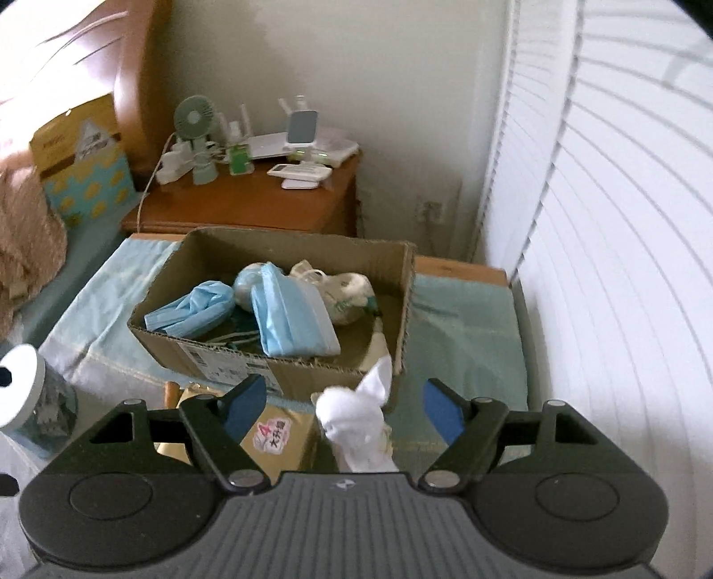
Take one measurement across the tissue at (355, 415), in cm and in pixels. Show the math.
True span ~ 3.9 cm
Edges: (317, 417), (383, 414)
Apparent span = sqrt((383 - 317)**2 + (417 - 414)**2) = 66 px
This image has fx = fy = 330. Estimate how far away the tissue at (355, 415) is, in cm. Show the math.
Distance from the camera = focal length * true span / apparent span = 330 * 3.9 / 66 = 19.5 cm
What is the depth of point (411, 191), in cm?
87.5
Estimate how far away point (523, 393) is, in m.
0.257
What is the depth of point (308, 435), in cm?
18.8
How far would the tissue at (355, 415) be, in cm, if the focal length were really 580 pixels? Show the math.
Distance from the camera = focal length * true span / apparent span = 580 * 3.9 / 66 = 34.3 cm
